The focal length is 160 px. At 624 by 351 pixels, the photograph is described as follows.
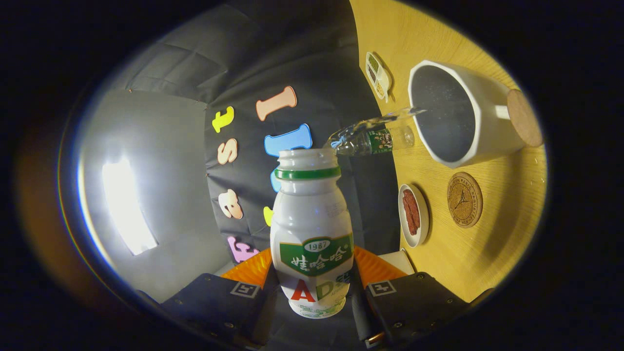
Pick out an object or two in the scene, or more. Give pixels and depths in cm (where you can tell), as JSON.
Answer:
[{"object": "cork coaster", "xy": [465, 200]}, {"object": "tabletop", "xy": [493, 244]}, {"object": "small dish", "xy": [413, 214], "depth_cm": 31.9}, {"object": "white bottle", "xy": [312, 229], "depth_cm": 8.4}, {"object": "white cup", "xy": [463, 115]}]

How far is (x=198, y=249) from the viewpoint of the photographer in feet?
3.351

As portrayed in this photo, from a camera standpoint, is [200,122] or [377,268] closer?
[377,268]

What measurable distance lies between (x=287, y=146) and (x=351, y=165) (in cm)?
35.0

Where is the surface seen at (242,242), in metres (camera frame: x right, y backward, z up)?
(-0.523, -0.963, -0.491)

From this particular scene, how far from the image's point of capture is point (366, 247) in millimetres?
665

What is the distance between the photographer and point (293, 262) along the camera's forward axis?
86 mm

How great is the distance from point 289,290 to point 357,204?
614mm

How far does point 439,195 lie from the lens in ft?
0.704

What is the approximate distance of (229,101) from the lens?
91.0 cm

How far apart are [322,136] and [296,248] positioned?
706 millimetres

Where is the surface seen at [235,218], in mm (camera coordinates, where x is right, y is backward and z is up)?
(-556, -970, -287)

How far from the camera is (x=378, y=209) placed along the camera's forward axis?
2.114 ft

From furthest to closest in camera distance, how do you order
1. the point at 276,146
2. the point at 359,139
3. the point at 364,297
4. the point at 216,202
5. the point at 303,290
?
the point at 216,202 > the point at 276,146 > the point at 359,139 > the point at 303,290 > the point at 364,297

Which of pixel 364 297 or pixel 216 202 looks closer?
pixel 364 297

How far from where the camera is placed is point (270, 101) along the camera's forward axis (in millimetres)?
818

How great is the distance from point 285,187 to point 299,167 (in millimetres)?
16

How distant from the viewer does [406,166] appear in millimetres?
374
